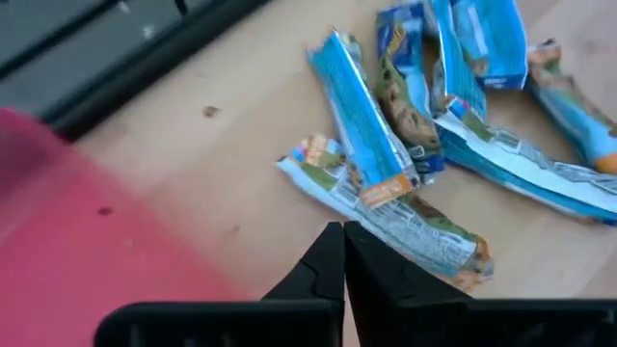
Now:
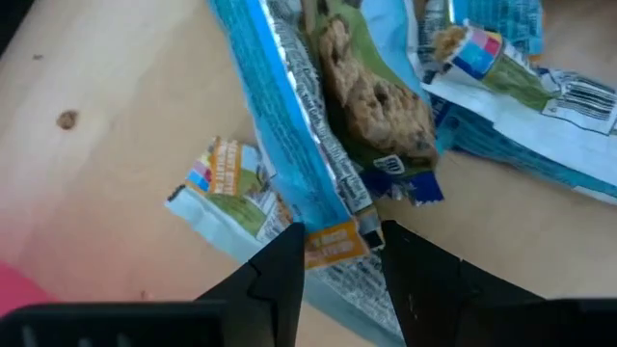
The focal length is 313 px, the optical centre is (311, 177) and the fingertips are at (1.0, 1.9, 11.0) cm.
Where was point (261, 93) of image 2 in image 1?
[353, 111]
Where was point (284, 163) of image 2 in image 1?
[361, 146]
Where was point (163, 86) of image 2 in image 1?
[279, 102]
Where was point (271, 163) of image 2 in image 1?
[352, 146]
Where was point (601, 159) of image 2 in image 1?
[515, 165]
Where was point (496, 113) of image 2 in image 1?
[467, 137]
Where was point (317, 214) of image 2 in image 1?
[379, 174]
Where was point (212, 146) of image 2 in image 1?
[311, 135]
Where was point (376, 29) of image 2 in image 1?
[412, 91]
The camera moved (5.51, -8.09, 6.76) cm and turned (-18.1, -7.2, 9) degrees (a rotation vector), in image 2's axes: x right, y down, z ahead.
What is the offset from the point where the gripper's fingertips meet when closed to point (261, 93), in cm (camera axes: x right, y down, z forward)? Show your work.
Same point in image 1: (353, 111)
Lens distortion: small
Without the rotation = (353, 111) rotated by (18.1, 7.2, -9) degrees = (381, -17)
Parallax in x = 381 - 261 = 120 px
Pixels from centre = 381 - 311 = 70 px
Depth = (focal length · move right - pixels from centre · move ahead) / parallax = (313 · 5.51 - 70 · 6.76) / 120 = (1724.63 - 473.2) / 120 = 1251.43 / 120 = 10.4 cm
Right of the camera = (x - centre x) · depth / focal length = (261 - 311) · 10.4 / 313 = -1.7 cm
Down from the camera = (y - centre y) · depth / focal length = (93 - 177) · 10.4 / 313 = -2.8 cm
From the fingertips = (right, down, depth) - fingertips = (-1.7, -2.8, 10.4) - (1.0, 1.9, 11.0) = (-2.7, -4.7, -0.6) cm
Between the fingers? no
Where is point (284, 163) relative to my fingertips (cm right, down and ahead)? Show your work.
Same point in image 1: (361, 146)
Lens distortion: small
Without the rotation = (361, 146) rotated by (18.1, 7.2, -9) degrees = (395, 25)
Parallax in y = 25 - 163 = -138 px
Pixels from centre = 25 - 177 = -152 px
Depth = (focal length · move down - pixels from centre · move ahead) / parallax = (313 · (-8.09) - (-152) · 6.76) / (-138) = (-2532.17 - (-1027.52)) / (-138) = -1504.65 / (-138) = 10.9 cm
Right of the camera = (x - centre x) · depth / focal length = (284 - 311) · 10.9 / 313 = -0.9 cm
Down from the camera = (y - centre y) · depth / focal length = (163 - 177) · 10.9 / 313 = -0.5 cm
From the fingertips = (right, down, depth) - fingertips = (-0.9, -0.5, 10.9) - (1.0, 1.9, 11.0) = (-1.9, -2.4, -0.1) cm
Between the fingers? no
